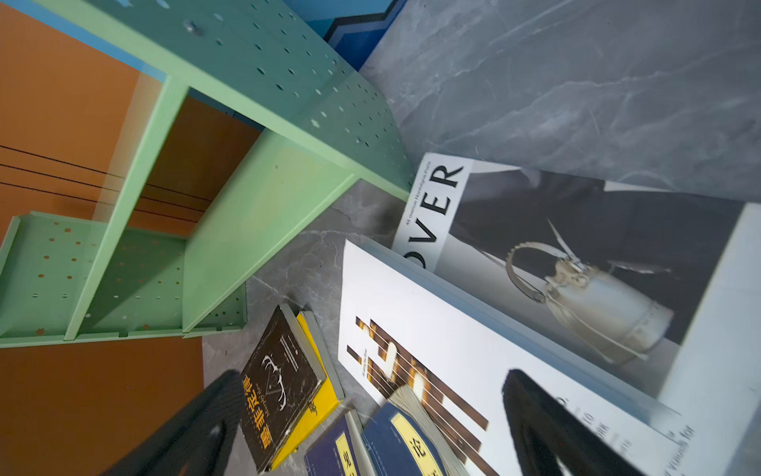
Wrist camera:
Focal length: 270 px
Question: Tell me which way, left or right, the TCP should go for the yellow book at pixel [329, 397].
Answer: To line up with the yellow book at pixel [329, 397], the gripper must shift left.

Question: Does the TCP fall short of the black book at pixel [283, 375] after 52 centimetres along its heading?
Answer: No

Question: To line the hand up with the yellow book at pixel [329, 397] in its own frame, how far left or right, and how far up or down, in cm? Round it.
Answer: To line the gripper up with the yellow book at pixel [329, 397] in its own frame, it should move 6 centimetres left and 28 centimetres down.

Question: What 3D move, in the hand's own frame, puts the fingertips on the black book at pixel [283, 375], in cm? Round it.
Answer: The fingertips will meet the black book at pixel [283, 375] after a gripper-frame move of 14 centimetres left, 30 centimetres down and 23 centimetres forward.

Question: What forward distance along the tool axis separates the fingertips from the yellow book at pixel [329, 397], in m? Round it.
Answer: Projected onto the approach axis, the distance from the fingertips to the yellow book at pixel [329, 397] comes to 0.18 metres.

